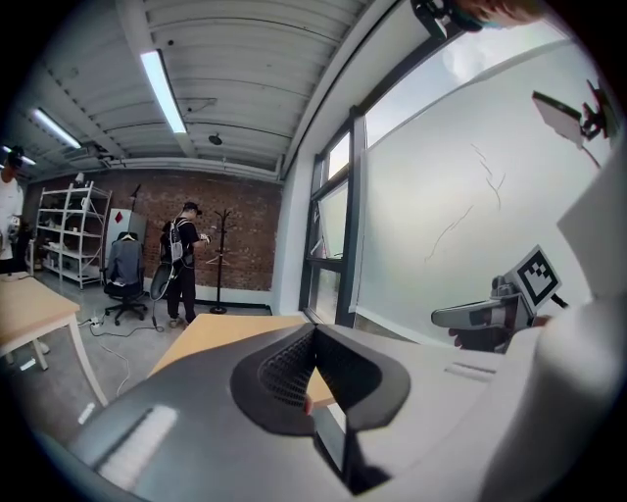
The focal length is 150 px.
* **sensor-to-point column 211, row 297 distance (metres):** 2.4
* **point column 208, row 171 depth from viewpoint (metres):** 2.2
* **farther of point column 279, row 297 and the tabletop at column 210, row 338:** point column 279, row 297
